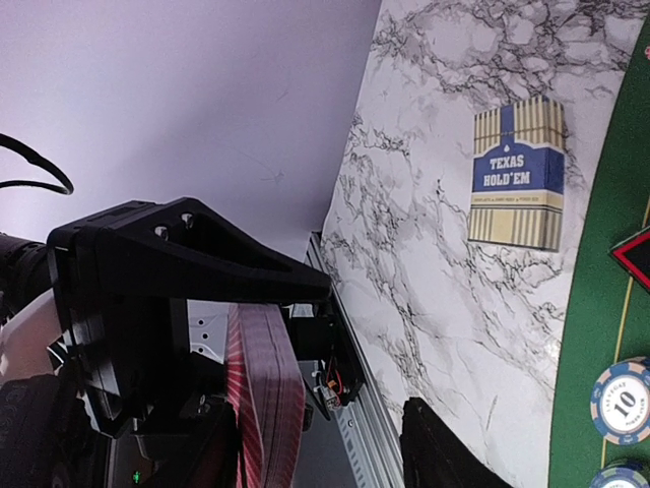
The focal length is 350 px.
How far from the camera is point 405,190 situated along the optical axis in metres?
0.346

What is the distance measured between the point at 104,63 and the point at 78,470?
0.526 metres

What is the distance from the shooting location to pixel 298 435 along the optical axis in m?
0.083

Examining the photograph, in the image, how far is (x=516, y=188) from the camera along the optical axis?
0.183 metres

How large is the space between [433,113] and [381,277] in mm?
182

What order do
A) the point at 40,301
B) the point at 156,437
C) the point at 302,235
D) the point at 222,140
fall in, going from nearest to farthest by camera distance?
1. the point at 40,301
2. the point at 156,437
3. the point at 222,140
4. the point at 302,235

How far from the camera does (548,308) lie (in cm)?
17.3

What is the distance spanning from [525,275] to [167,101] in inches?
19.83

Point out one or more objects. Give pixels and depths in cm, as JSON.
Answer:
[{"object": "deck", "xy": [266, 398], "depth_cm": 8.1}]

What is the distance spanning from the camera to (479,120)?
0.215m

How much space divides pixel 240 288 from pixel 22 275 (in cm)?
11.2

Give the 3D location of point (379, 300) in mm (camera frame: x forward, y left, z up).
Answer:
(383, -70, -65)

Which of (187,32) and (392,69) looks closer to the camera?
(392,69)

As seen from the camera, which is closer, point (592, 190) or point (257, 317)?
point (257, 317)

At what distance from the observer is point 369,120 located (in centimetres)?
43.8

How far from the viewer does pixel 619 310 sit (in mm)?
126

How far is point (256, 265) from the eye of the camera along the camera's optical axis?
136 mm

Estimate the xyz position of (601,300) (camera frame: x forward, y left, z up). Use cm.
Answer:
(13.7, -14.7, -3.0)
